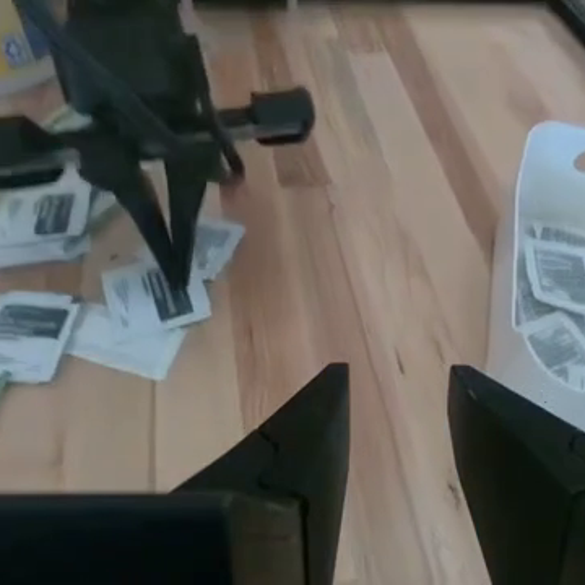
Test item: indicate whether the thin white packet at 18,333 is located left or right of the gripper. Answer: That's left.
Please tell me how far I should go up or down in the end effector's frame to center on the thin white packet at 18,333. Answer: The gripper should go 6.8cm down.
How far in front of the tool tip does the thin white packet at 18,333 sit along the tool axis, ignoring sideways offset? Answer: It's 16.6cm.
